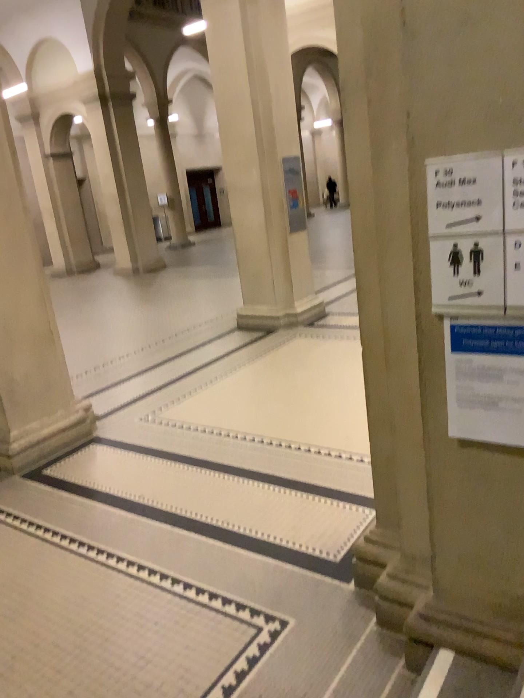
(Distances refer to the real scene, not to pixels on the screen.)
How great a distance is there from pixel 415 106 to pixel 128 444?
10.6ft

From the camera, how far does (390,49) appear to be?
5.64 feet

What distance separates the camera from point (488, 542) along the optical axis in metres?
1.94

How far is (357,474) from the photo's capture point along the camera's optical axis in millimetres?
3582

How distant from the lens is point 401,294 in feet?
6.66

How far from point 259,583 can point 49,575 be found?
1071mm

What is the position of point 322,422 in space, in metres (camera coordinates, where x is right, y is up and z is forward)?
(0.44, -0.59, 4.19)

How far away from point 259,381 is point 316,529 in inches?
75.8

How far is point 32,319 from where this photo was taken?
436 cm

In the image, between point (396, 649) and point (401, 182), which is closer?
point (401, 182)

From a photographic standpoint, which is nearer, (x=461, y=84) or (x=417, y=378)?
(x=461, y=84)

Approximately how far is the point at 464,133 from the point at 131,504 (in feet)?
8.85

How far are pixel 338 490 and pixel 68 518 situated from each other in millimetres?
1615

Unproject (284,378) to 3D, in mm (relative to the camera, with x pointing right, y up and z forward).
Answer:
(196, -320, 4910)

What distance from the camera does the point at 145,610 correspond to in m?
2.59

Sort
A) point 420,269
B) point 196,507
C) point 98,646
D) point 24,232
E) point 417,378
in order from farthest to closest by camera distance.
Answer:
point 24,232 > point 196,507 > point 98,646 > point 417,378 > point 420,269

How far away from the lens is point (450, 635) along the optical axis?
2.04 metres

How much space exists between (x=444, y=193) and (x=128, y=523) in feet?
8.30

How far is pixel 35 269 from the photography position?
436cm

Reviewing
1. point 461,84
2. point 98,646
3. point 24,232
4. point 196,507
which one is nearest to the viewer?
point 461,84

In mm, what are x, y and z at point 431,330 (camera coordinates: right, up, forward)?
(546, 37, 1852)

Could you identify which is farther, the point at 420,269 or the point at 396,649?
the point at 396,649

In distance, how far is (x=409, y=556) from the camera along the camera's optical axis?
2.31 meters
